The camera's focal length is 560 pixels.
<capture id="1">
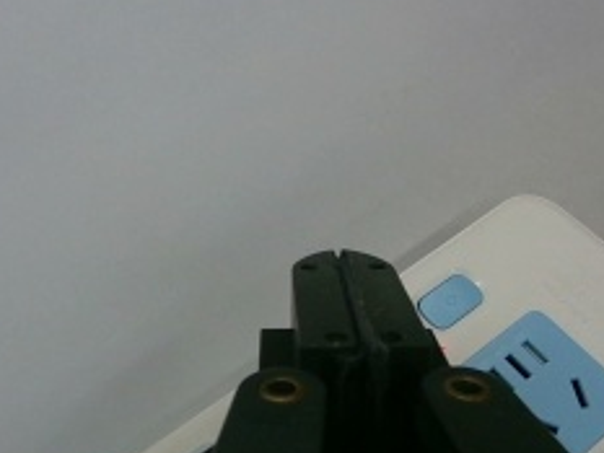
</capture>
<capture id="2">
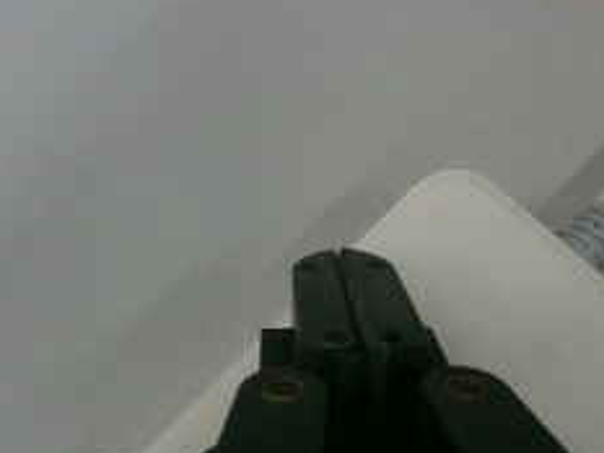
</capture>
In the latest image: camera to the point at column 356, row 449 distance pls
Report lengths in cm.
Relative to the camera, the point at column 356, row 449 sits at a depth of 7.7 cm.
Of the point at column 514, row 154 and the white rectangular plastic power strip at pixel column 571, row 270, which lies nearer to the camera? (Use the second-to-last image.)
Between the point at column 514, row 154 and the white rectangular plastic power strip at pixel column 571, row 270, the one that comes first in depth is the white rectangular plastic power strip at pixel column 571, row 270.
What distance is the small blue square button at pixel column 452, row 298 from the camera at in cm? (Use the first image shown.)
From where the picture was taken, the small blue square button at pixel column 452, row 298 is about 16.1 cm away.
